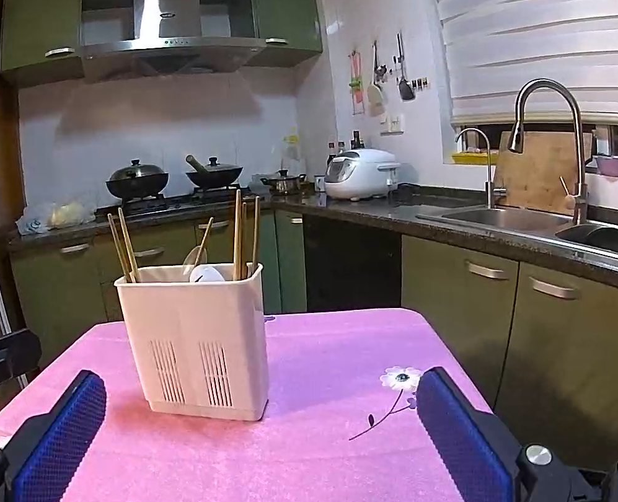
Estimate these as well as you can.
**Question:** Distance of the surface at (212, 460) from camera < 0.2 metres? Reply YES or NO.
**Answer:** NO

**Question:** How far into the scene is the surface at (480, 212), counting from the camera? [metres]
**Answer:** 1.211 metres

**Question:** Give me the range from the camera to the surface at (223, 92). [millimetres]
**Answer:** 2204 millimetres

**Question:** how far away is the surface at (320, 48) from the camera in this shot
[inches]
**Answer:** 80.2 inches

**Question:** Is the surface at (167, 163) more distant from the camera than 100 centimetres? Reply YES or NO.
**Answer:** YES

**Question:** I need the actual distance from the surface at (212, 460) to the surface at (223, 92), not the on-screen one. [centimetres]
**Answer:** 227.6 centimetres

